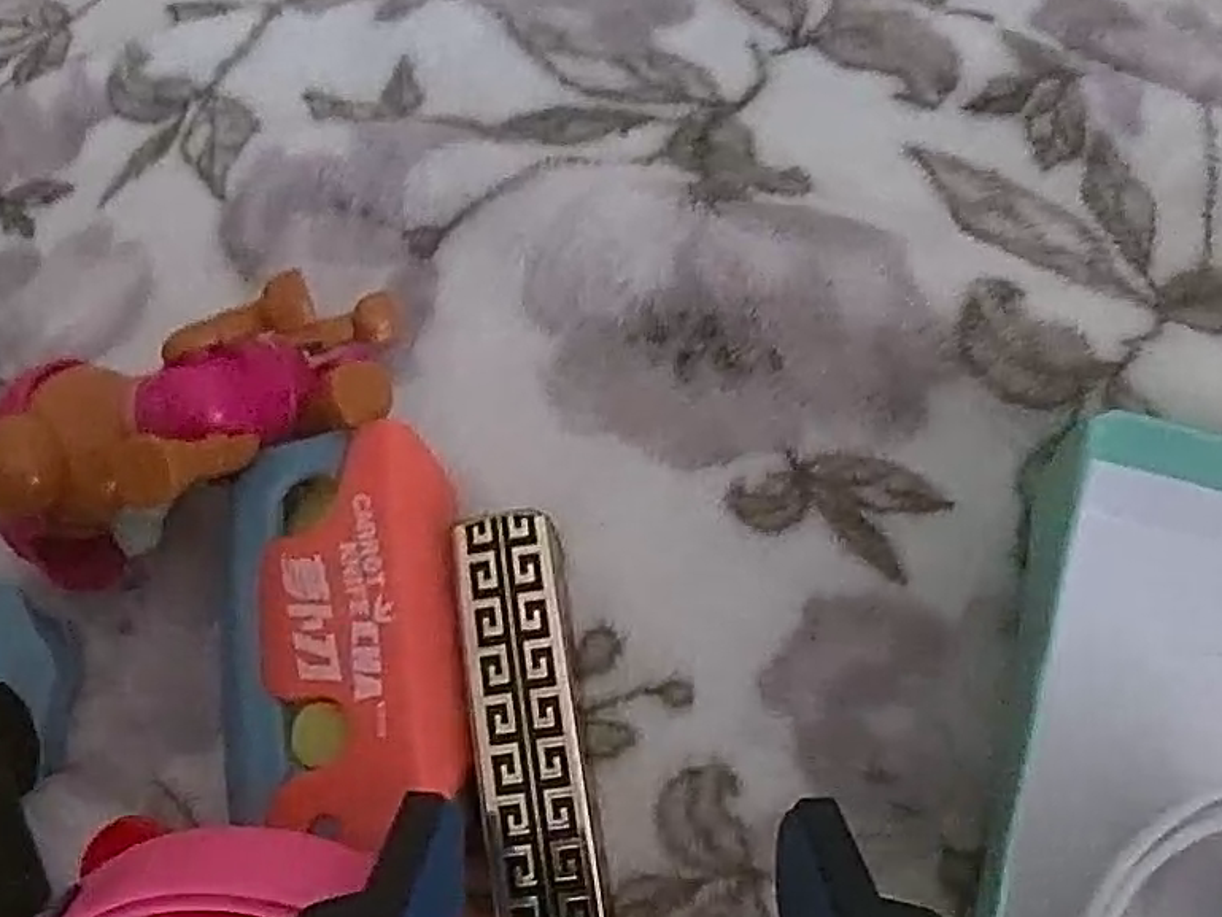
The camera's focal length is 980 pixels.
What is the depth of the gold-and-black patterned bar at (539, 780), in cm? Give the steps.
Actual size ~ 1.6 cm
Edges: (479, 789), (588, 774)
Size in pixels = sqrt((588 - 479)**2 + (789 - 774)**2) = 110 px
Depth = focal length * actual size / size in pixels = 980 * 1.6 / 110 = 14.3 cm
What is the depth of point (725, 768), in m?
0.16
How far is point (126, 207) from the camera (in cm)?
20.6
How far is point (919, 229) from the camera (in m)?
0.18
